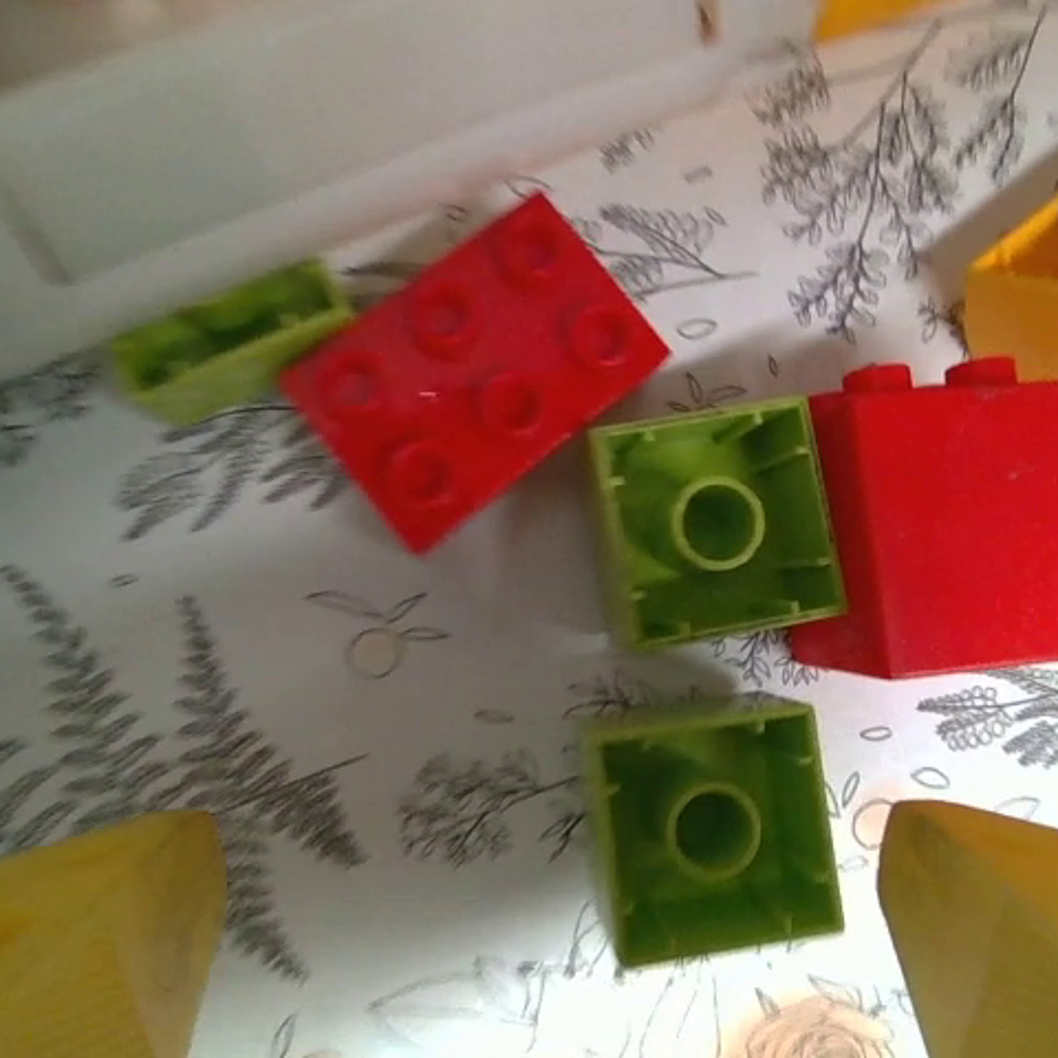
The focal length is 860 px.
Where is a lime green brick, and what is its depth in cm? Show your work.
Pixel: (715, 858)
Opposite edges: (596, 846), (824, 809)
Apparent size = √((824 − 596)² + (846 − 809)²) = 231 px
True size ≈ 3.2 cm
Distance from the camera = focal length × true size ÷ apparent size = 860 × 3.2 ÷ 231 = 11.9 cm
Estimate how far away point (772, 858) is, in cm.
12.1
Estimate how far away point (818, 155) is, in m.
0.150
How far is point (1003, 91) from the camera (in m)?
0.155
